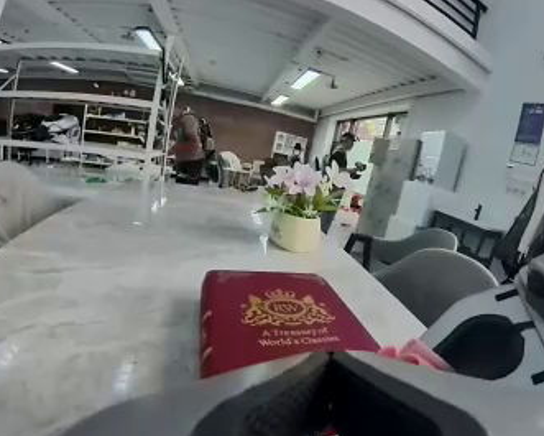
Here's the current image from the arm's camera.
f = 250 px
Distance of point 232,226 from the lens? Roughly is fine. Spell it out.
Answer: Two feet
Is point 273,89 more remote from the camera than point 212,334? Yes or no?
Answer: Yes
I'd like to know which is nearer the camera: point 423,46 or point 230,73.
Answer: Point 423,46
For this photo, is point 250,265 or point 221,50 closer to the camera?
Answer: Point 250,265
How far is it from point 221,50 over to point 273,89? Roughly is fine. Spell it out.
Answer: Five feet
